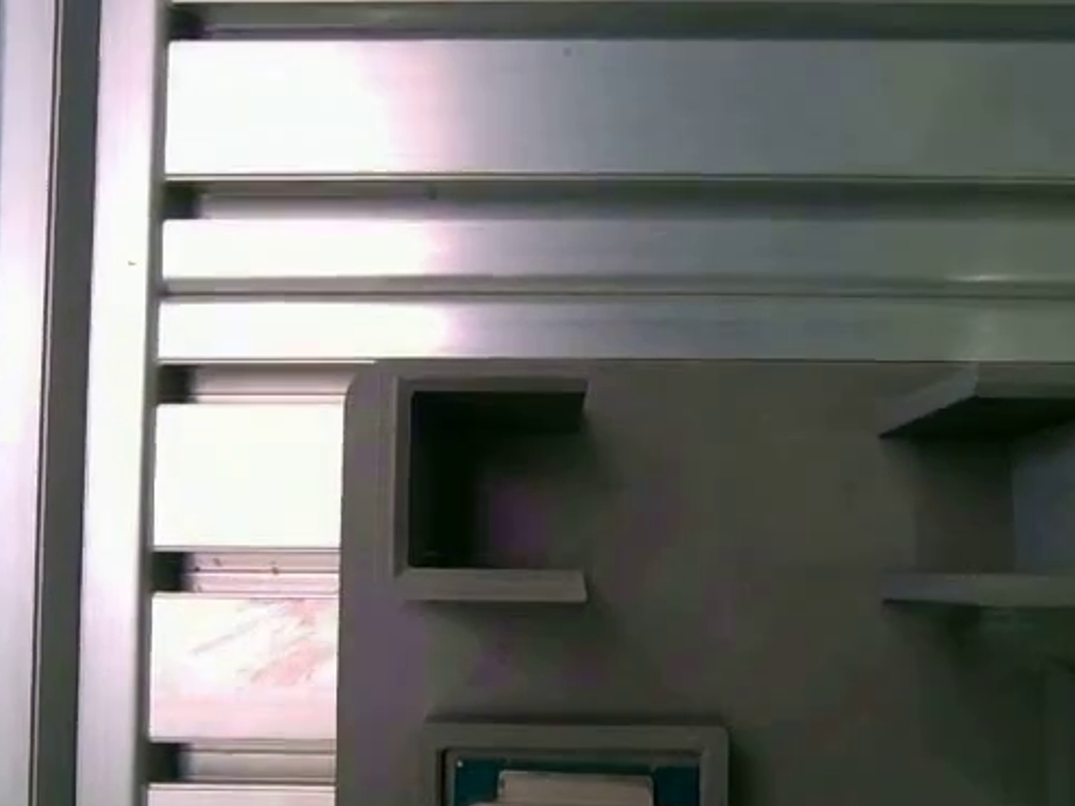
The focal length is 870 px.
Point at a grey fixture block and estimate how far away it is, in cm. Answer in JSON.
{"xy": [1045, 474], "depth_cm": 16.0}
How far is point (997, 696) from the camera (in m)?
0.17
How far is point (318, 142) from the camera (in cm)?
18.4
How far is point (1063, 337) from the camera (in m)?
0.18
